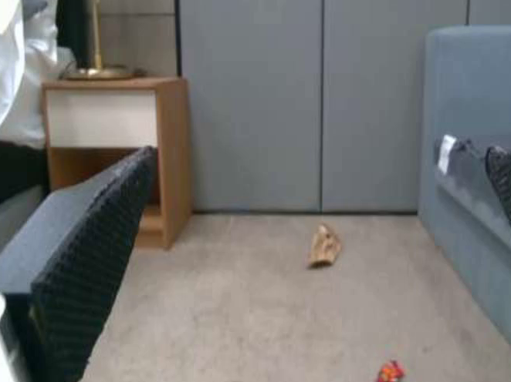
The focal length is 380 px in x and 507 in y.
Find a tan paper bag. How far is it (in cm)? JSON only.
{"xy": [324, 246], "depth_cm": 125.0}
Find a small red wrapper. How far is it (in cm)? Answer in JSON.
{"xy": [389, 374], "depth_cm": 74.7}
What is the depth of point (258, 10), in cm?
143.1
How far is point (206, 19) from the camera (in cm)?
144.7
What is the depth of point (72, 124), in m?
1.21
